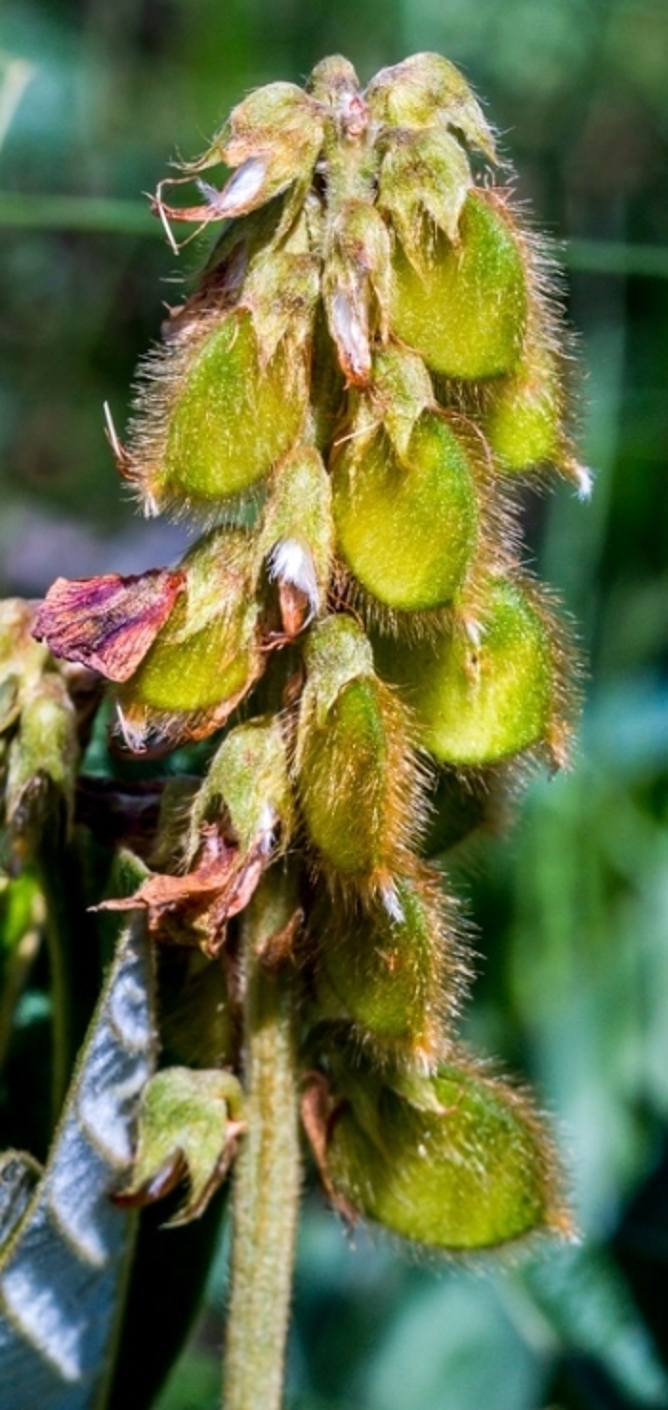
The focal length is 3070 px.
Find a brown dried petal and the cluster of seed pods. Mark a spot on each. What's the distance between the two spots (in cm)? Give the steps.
Brown dried petal: pixel (201, 888), depth ≈ 17.2 cm
Cluster of seed pods: pixel (352, 598), depth ≈ 17.3 cm
Gap in the image plane ≈ 1.8 cm
Depth gap = 17.3 − 17.2 = 0.1 cm
Distance = √(gap in the image plane² + depth gap²) = √(1.8² + 0.1²) = 1.8 cm
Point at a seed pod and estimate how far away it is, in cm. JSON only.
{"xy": [354, 760], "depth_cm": 16.9}
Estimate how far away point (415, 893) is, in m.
0.174
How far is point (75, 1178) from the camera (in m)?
0.174
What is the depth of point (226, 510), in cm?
17.2
